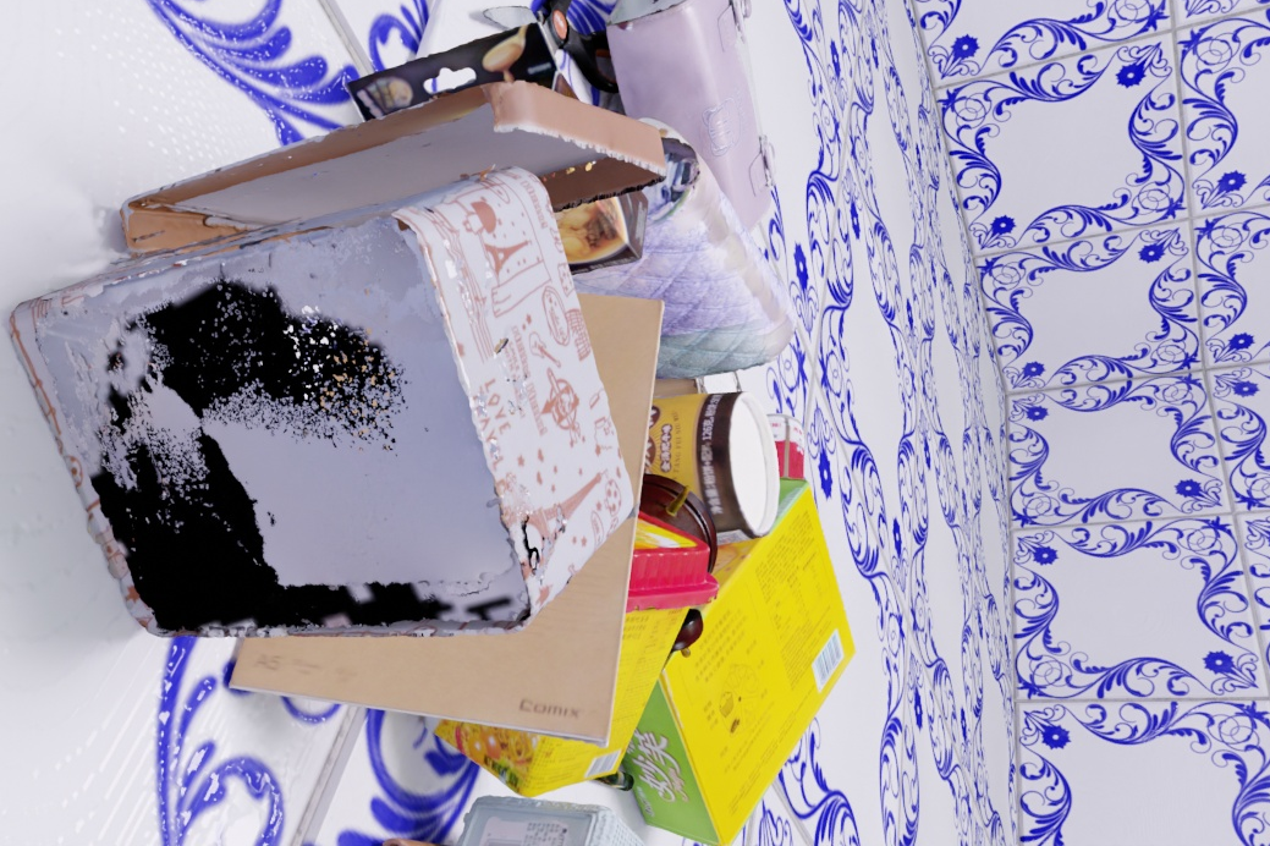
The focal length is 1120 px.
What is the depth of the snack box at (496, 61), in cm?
56.5
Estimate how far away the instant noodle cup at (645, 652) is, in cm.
54.2
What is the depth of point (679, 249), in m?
0.676
